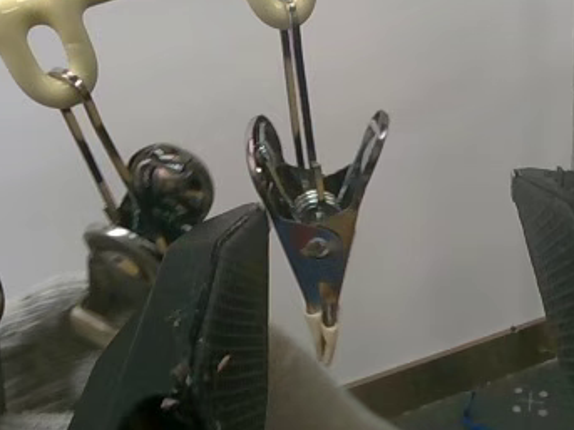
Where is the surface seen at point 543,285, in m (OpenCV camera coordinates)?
(0.037, 0.010, 0.094)

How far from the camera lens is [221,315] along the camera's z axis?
7.8 cm

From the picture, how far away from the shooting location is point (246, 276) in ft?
0.295

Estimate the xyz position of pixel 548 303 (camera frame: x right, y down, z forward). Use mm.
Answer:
(37, 13, 91)

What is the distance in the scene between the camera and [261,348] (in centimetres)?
9.3

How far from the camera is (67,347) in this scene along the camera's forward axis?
14.8 cm

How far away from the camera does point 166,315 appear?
76 millimetres

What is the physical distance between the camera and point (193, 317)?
0.074 meters

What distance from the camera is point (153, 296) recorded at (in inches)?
3.14

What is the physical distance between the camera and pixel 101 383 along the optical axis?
0.072m

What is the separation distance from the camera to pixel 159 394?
67 millimetres

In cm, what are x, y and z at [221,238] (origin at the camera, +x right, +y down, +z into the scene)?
(-0.8, 0.3, 8.9)
